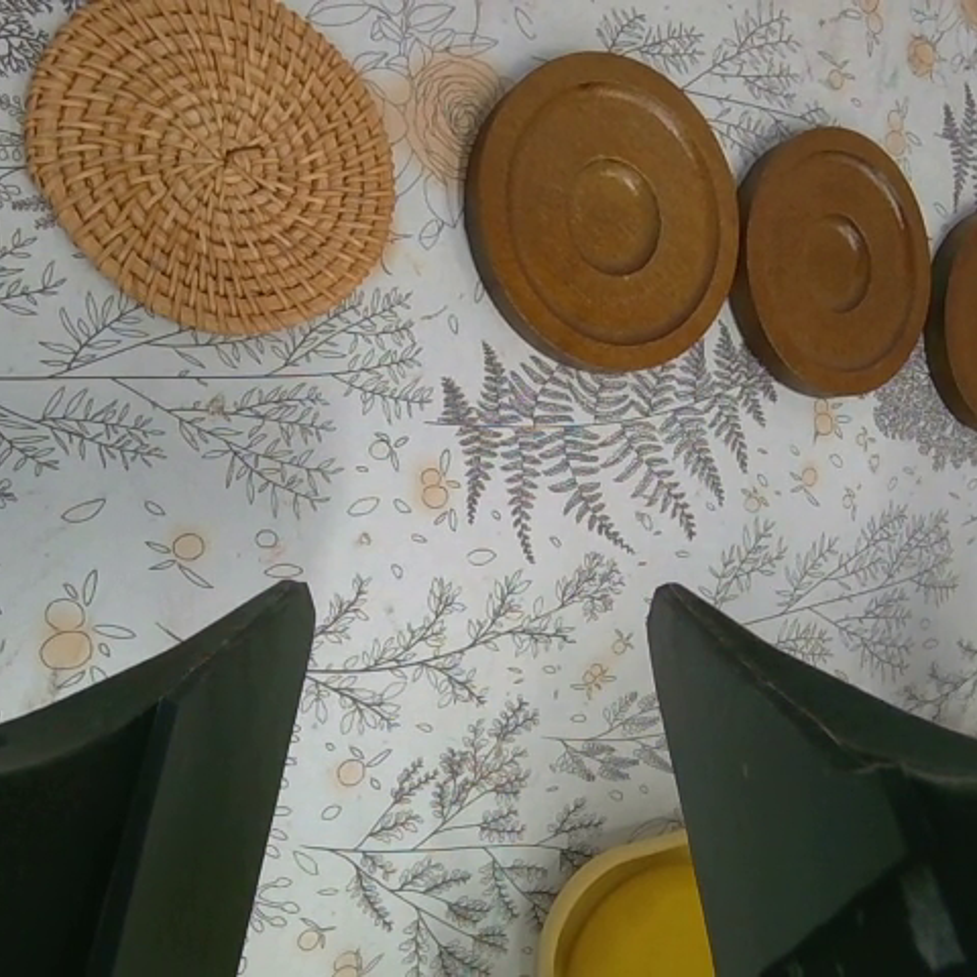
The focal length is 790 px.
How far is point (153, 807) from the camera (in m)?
0.082
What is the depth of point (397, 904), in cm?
26.4
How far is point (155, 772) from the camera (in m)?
0.082
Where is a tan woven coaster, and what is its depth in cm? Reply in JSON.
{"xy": [210, 153], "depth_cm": 22.1}
